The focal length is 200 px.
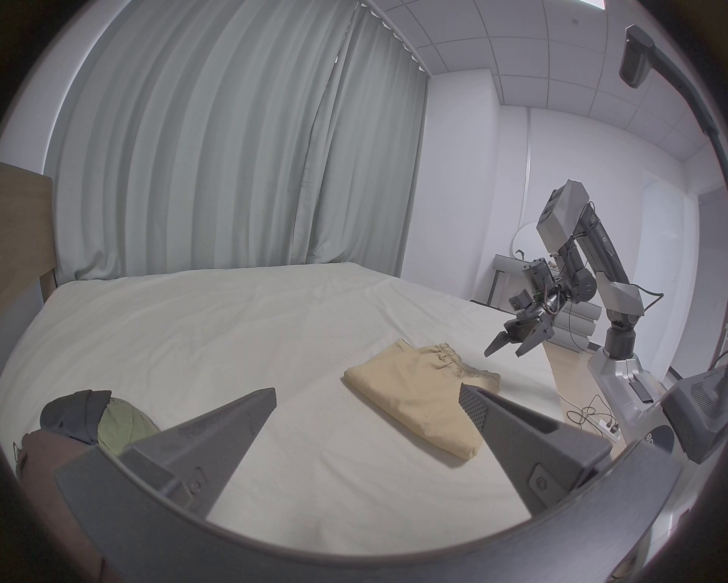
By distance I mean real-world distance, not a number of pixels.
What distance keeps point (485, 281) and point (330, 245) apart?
2.00m

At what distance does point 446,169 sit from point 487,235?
0.97 metres

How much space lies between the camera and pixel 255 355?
366mm

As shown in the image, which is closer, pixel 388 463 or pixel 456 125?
pixel 388 463

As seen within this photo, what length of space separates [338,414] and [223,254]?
1.06 meters

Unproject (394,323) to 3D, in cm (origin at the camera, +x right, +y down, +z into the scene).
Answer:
(9.9, 10.1, 63.3)

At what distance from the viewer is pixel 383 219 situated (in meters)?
1.84

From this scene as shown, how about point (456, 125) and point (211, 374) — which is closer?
point (211, 374)

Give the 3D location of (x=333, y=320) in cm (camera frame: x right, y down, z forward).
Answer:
(-9.0, 8.7, 59.0)

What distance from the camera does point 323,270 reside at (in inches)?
49.46

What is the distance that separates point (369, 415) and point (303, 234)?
48.25 inches

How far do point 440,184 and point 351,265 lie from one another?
1.37m

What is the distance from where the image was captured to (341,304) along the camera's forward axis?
0.73 m

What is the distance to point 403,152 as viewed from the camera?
1.72 meters

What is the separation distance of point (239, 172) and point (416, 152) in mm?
1853

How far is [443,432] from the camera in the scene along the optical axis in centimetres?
23.1

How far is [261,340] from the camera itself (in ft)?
1.38

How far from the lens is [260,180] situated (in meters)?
0.95

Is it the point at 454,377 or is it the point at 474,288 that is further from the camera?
the point at 474,288

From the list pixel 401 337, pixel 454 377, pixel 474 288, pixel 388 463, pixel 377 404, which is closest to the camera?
pixel 388 463

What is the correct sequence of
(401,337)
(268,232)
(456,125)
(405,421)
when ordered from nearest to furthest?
(405,421) < (401,337) < (268,232) < (456,125)

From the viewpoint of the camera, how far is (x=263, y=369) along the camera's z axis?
1.090ft

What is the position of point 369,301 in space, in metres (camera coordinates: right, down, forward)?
(0.024, 0.040, 0.807)
